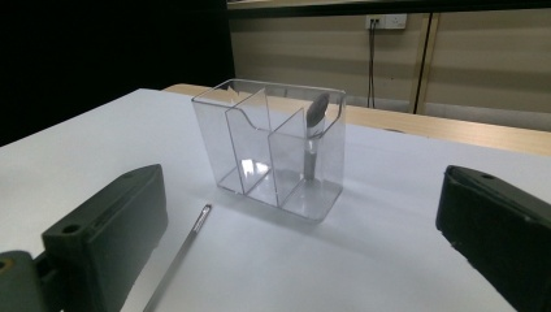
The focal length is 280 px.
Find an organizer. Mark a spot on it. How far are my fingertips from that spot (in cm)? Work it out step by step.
Where the fingertips would meet: pixel (297, 177), depth ≈ 11.2 cm
Organizer: pixel (276, 154), depth ≈ 22.8 cm
Ahead = object depth - fingertip depth = 22.8 - 11.2 = 11.6 cm
Right of the fingertips ≈ -0.8 cm
Down from the fingertips ≈ -1.0 cm
Distance = √(ahead² + right² + down²) = √(11.6² + (-0.8)² + (-1.0)²) = 11.7 cm
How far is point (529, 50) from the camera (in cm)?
108.1
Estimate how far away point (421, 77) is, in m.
1.323
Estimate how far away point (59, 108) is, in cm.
80.2
